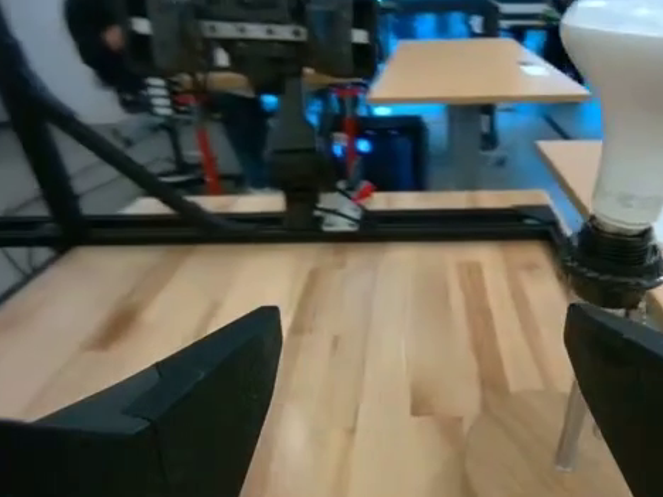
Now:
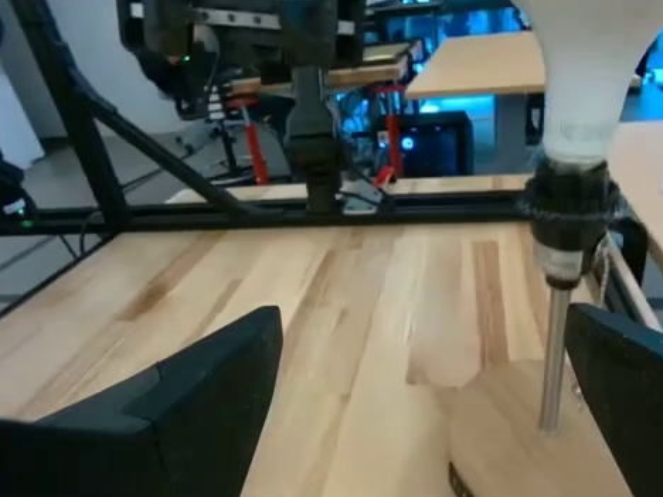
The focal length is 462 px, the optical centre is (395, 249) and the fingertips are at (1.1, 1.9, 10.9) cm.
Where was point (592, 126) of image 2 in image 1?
[651, 197]
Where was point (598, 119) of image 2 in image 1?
[656, 191]
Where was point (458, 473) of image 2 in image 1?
out of view
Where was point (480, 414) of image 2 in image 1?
[497, 447]
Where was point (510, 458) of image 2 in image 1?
[531, 492]
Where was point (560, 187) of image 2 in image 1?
[607, 249]
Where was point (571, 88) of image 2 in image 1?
[630, 161]
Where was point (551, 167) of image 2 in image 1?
[599, 229]
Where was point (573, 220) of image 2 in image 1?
[618, 281]
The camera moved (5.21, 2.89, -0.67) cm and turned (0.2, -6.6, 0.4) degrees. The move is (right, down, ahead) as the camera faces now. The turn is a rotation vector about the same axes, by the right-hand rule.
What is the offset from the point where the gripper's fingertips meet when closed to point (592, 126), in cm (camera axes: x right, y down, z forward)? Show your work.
Match in image 1: (651, 197)
Lens distortion: small
With the camera's turn undone = (651, 197) rotated by (-0.2, 6.6, -0.4) degrees = (725, 193)
Shift in x = 725 - 592 = 133 px
Pixels from centre = 725 - 395 = 330 px
Depth = (focal length * move right - pixels from centre * move ahead) / shift = (462 * 5.21 - 330 * (-0.67)) / 133 = (2407.02 - (-221.1)) / 133 = 2628.12 / 133 = 19.8 cm
Right of the camera = (x - centre x) * depth / focal length = (592 - 395) * 19.8 / 462 = 8.4 cm
Down from the camera = (y - centre y) * depth / focal length = (126 - 249) * 19.8 / 462 = -5.3 cm
Offset = (right, down, depth) - fingertips = (8.4, -5.3, 19.8) - (1.1, 1.9, 10.9) = (7.3, -7.2, 8.9) cm
Would closing now pinch that exact spot? no
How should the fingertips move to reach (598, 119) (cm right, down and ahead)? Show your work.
Match in image 1: (656, 191)
Lens distortion: small
With the camera's turn undone = (656, 191) rotated by (-0.2, 6.6, -0.4) degrees = (731, 186)
Shift in x = 731 - 598 = 133 px
Pixels from centre = 731 - 395 = 336 px
Depth = (focal length * move right - pixels from centre * move ahead) / shift = (462 * 5.21 - 336 * (-0.67)) / 133 = (2407.02 - (-225.12)) / 133 = 2632.14 / 133 = 19.8 cm
Right of the camera = (x - centre x) * depth / focal length = (598 - 395) * 19.8 / 462 = 8.7 cm
Down from the camera = (y - centre y) * depth / focal length = (119 - 249) * 19.8 / 462 = -5.6 cm
Offset = (right, down, depth) - fingertips = (8.7, -5.6, 19.8) - (1.1, 1.9, 10.9) = (7.6, -7.5, 8.9) cm
Would closing now pinch that exact spot? no
